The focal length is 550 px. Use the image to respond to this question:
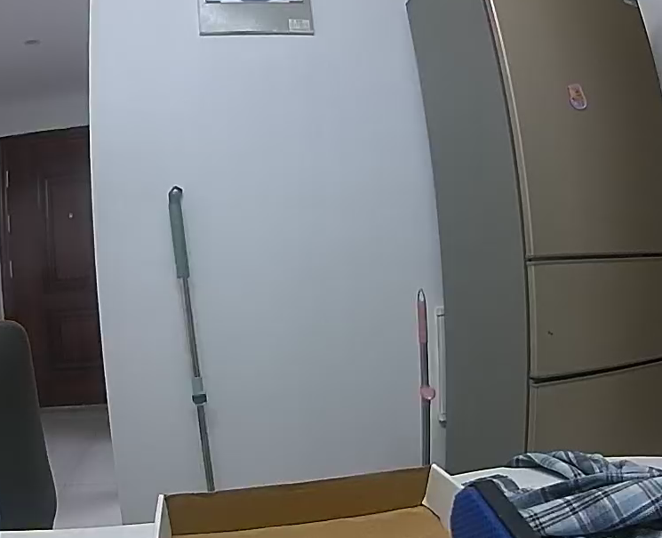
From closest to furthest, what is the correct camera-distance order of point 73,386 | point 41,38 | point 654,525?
1. point 654,525
2. point 41,38
3. point 73,386

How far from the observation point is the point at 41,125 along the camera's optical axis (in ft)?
12.012

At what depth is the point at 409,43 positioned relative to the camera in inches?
62.04

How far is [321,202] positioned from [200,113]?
41.1cm

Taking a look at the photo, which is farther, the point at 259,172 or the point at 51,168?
the point at 51,168

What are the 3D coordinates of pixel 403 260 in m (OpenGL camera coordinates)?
(0.209, 0.027, -1.554)

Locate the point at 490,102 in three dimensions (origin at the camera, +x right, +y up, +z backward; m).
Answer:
(0.376, 0.381, -1.183)

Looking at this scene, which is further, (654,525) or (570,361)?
(570,361)

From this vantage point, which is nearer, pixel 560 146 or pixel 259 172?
pixel 560 146

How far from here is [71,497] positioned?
2213 mm

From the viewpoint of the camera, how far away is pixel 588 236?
43.98 inches

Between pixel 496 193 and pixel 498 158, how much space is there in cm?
8.2

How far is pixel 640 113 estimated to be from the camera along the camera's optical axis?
116.9cm

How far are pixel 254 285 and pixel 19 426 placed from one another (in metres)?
0.719

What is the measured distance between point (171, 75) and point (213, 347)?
76.5cm

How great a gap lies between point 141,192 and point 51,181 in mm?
2788

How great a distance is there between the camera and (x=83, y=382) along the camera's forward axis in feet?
11.980

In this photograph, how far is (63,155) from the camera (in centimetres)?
367.0

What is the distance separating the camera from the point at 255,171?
1461 millimetres

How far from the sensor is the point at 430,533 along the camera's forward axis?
0.415 metres

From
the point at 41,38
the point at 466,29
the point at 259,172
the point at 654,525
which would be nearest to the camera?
the point at 654,525

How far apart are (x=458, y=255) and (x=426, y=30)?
25.35 inches

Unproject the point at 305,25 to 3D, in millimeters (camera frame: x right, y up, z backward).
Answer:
(-50, 718, -1502)
